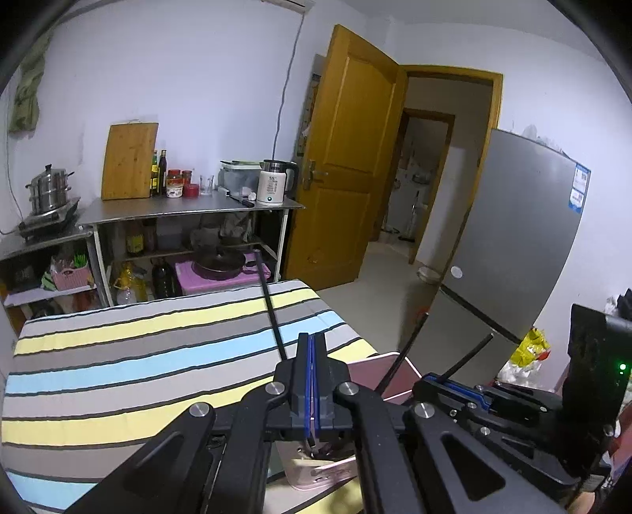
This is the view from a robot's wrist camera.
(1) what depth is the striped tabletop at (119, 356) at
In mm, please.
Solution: about 303 mm
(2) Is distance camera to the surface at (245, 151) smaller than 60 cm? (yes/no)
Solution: no
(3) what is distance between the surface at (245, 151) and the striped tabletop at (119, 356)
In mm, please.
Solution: about 1453 mm
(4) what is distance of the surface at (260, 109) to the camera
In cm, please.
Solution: about 129.1 cm
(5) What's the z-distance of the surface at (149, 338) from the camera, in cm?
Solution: about 36.1 cm
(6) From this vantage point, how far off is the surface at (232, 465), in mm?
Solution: about 45 mm
